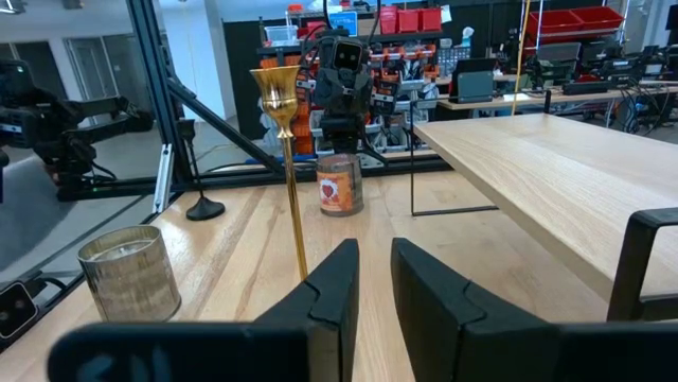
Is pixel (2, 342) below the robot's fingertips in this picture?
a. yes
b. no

a

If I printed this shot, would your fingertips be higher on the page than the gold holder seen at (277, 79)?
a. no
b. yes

a

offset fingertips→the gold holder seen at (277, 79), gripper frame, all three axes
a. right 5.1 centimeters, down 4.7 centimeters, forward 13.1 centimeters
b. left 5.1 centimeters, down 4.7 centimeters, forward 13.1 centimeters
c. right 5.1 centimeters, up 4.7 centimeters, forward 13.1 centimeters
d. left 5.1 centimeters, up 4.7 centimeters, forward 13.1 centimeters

d

